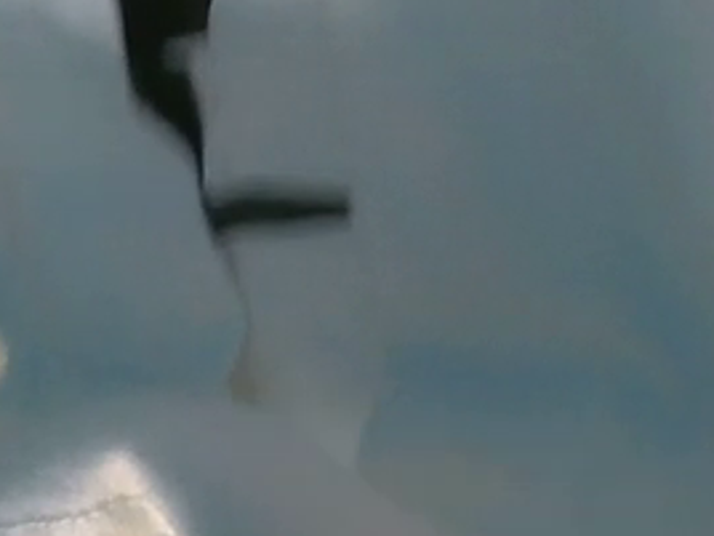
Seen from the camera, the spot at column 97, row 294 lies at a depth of 28.9 centimeters.
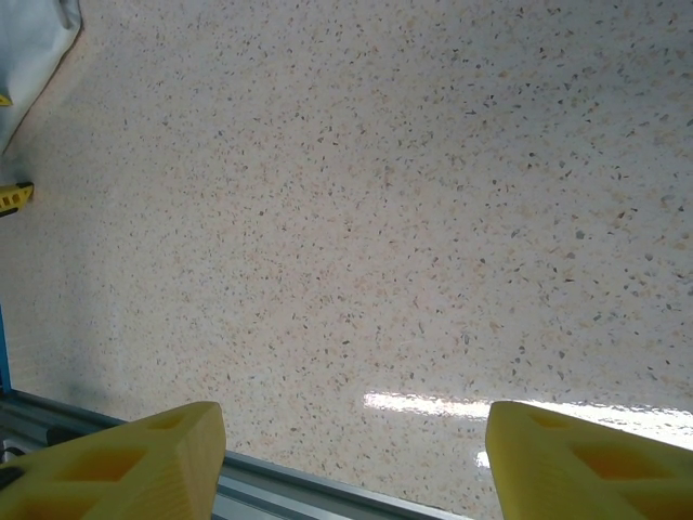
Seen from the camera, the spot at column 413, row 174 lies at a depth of 23.7 centimeters.
